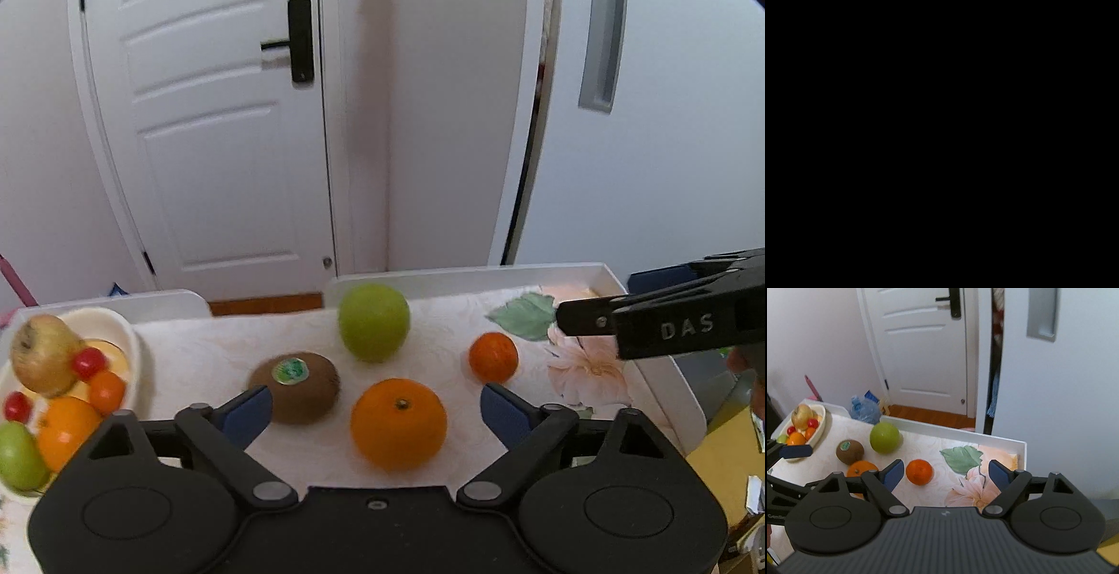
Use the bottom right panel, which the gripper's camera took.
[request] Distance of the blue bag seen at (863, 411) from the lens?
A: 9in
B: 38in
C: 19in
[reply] B: 38in
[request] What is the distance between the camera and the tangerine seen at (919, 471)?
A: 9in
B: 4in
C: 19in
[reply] A: 9in
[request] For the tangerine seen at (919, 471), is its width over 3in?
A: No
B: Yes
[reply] A: No
